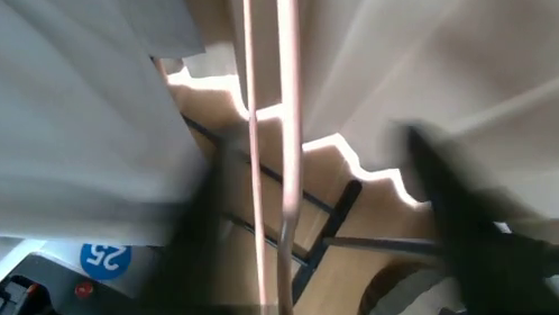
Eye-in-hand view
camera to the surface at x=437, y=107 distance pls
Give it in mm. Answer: 588 mm.
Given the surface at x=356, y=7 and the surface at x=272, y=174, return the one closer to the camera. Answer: The surface at x=356, y=7.
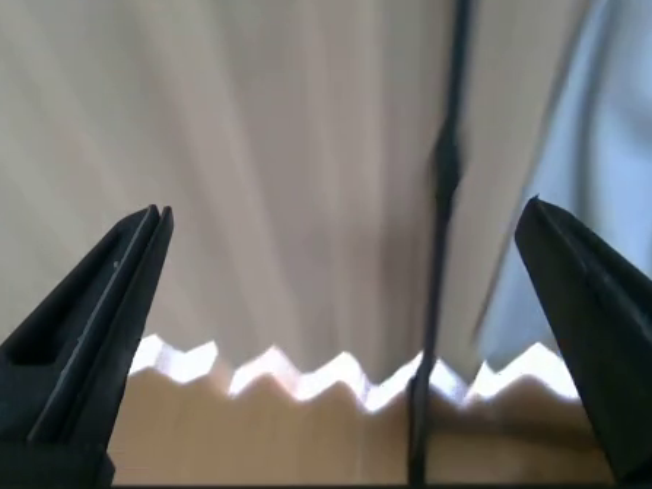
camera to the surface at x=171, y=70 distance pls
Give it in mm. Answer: 546 mm.
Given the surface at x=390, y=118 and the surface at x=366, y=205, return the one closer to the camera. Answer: The surface at x=390, y=118.
